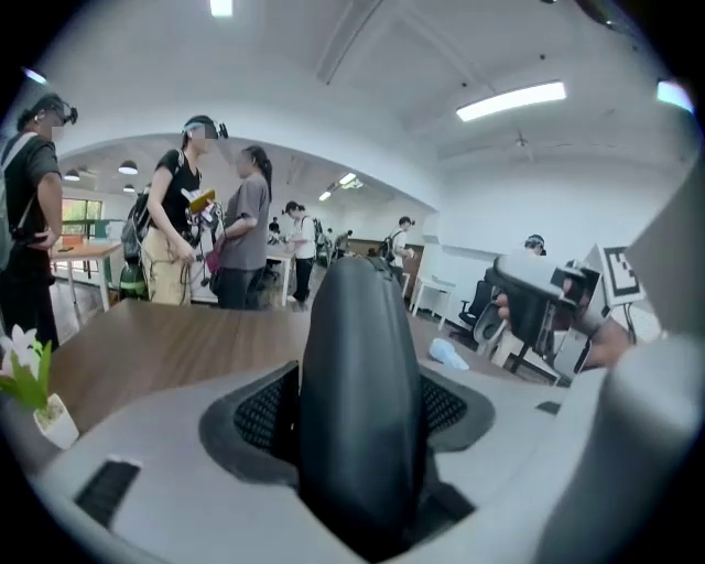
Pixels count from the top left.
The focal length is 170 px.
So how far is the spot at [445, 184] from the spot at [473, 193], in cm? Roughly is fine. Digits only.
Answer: 66
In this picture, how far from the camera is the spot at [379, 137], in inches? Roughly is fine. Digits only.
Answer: 83
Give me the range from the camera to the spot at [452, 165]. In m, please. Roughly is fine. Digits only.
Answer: 2.64
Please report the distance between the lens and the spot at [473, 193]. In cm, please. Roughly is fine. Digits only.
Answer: 243
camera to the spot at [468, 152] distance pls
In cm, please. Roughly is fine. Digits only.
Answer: 206
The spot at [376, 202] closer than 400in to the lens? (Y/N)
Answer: Y
